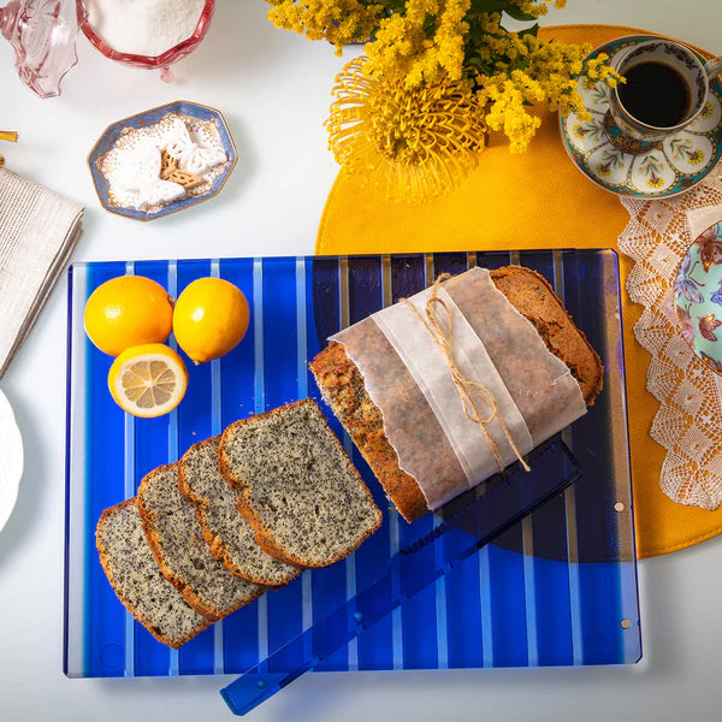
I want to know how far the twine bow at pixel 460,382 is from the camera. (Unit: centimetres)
around 66.1 centimetres
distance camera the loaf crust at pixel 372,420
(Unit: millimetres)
around 668 millimetres
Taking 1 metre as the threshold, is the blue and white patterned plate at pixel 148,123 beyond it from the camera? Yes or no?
no
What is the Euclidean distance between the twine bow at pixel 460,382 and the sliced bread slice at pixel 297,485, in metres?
around 0.109 metres
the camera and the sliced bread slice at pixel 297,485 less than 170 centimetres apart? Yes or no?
yes
